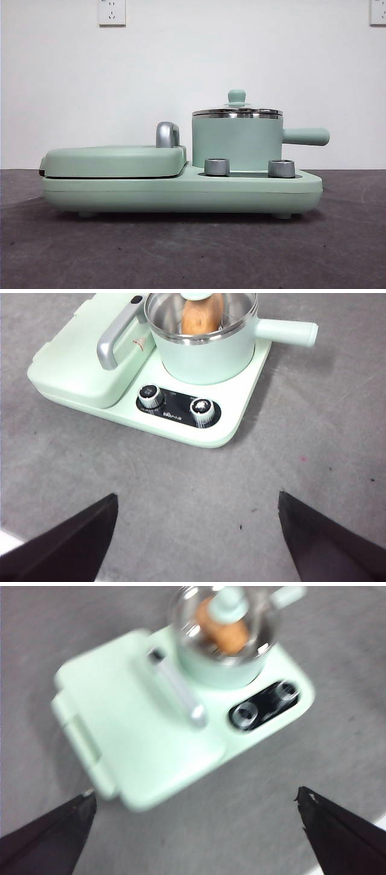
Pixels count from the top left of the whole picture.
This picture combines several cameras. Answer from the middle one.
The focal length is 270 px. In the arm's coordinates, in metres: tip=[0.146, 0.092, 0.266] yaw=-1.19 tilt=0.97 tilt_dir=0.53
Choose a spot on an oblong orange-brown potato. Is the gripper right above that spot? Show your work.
Oblong orange-brown potato: at (200, 317)
Going straight down, the gripper lands at: (239, 575)
Offset right in the image ≈ -0.019 m
Offset up in the image ≈ 0.306 m
Image right, in the arm's axes = (cos(yaw), sin(yaw)) = (cos(-1.19), sin(-1.19)) = (0.372, -0.928)
Image up, in the arm's axes = (-sin(yaw), cos(yaw)) = (0.928, 0.372)
Move = offset right × image right + offset up × image up = -0.019 × (0.372, -0.928) + 0.306 × (0.928, 0.372) = (0.277, 0.131) m
New position = tip + move = (0.146, 0.092) + (0.277, 0.131) = (0.423, 0.223) m
Length of the move = √(0.277² + 0.131²) = 0.306 m
Lined up (within 0.02 m)? 0.306 ≥ 0.02, so no
